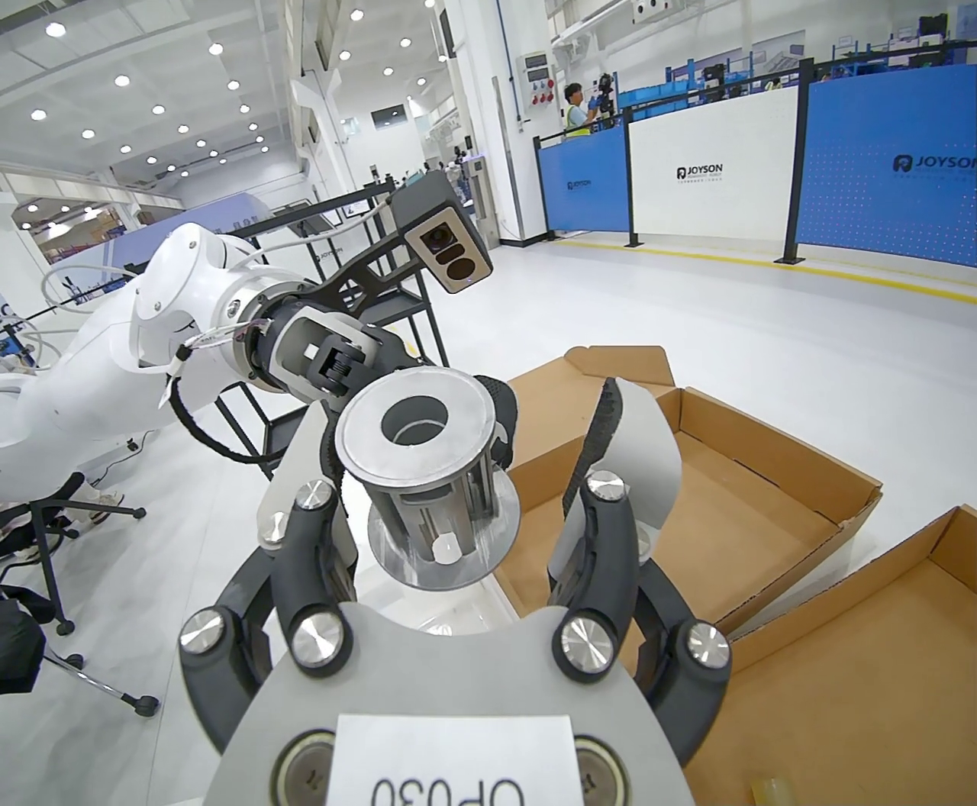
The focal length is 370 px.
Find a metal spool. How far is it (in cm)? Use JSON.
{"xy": [418, 432], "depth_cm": 10.8}
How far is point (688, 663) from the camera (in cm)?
6.3
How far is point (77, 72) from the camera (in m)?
3.285
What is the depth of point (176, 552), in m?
1.602
